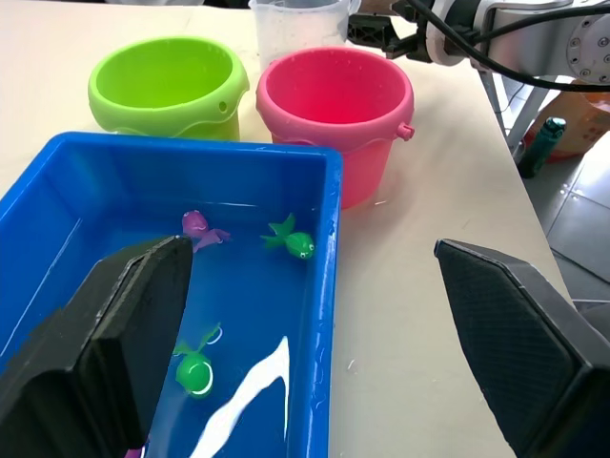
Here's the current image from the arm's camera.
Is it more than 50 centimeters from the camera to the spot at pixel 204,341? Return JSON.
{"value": false}
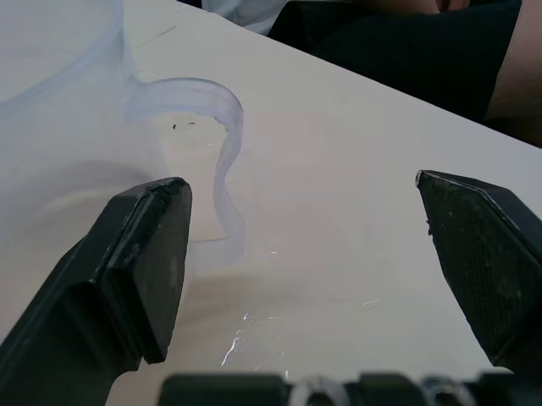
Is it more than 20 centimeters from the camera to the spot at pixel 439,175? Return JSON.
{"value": false}
